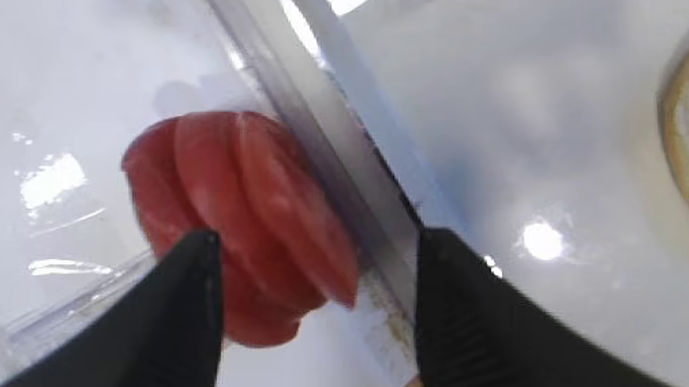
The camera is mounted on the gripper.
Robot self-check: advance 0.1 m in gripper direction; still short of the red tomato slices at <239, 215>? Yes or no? No.
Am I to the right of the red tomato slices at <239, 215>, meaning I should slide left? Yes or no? Yes.
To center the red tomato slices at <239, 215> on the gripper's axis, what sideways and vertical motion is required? Left: 0.024 m / down: 0.032 m.
